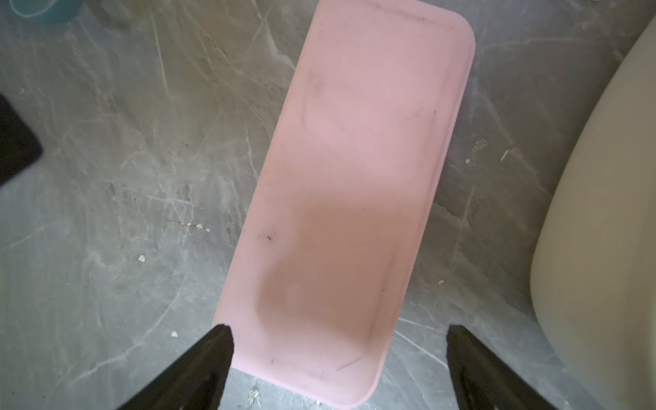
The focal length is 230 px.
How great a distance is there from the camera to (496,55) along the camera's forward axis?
0.150 metres

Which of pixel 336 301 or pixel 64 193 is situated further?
pixel 64 193

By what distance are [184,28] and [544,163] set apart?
0.252 m

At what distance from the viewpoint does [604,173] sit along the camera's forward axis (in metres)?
0.106

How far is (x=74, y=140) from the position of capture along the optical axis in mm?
157

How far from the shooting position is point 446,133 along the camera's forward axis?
0.120 meters

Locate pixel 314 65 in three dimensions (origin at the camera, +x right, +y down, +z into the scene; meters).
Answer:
(-0.010, -0.070, 0.123)

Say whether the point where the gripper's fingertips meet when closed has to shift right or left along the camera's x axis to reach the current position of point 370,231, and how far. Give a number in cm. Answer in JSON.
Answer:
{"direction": "right", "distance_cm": 1.9}

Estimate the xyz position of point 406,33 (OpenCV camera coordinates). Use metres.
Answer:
(0.039, -0.086, 0.123)

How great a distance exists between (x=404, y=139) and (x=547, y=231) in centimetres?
9.6

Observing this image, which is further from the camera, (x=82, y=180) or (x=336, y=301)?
(x=82, y=180)

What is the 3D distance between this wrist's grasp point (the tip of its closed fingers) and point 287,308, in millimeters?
32

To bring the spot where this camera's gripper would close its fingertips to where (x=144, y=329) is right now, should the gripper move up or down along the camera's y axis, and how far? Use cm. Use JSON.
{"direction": "down", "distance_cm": 2.3}

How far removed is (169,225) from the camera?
152mm

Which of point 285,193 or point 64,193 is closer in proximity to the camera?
point 285,193

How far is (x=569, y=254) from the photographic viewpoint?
108 mm

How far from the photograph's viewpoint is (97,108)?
0.517 ft

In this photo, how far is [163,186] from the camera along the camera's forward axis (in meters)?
0.153

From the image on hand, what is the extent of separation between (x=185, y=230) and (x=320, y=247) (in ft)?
0.317

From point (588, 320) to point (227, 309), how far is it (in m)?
0.157

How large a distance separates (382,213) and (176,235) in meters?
0.133

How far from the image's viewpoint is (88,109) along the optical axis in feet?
0.517

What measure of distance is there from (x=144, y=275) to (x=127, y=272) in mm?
11

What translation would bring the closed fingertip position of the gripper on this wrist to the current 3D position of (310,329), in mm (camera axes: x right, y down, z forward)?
(-12, 7, 21)

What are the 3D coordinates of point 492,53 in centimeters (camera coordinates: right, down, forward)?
(10.4, -9.3, 15.0)
